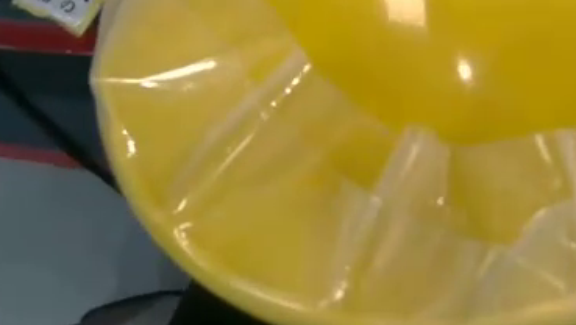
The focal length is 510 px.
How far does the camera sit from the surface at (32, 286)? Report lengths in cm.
112.3 centimeters.
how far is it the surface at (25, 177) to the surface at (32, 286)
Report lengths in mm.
234 millimeters.
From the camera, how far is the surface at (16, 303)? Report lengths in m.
1.121 meters.
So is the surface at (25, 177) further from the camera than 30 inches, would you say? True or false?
True.
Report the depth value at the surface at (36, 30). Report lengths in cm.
69.8 centimeters.
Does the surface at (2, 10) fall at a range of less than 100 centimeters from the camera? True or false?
True.
